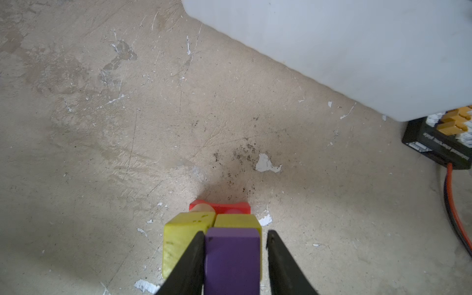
In the image, the sideways direction away from the yellow cube near (x=187, y=223) for the gripper is right.
To get to the spot where the yellow cube near (x=187, y=223) is, the purple block near (x=231, y=245) should go, by the camera's axes, 28 millimetres to the left, 2 millimetres up and 19 millimetres forward.
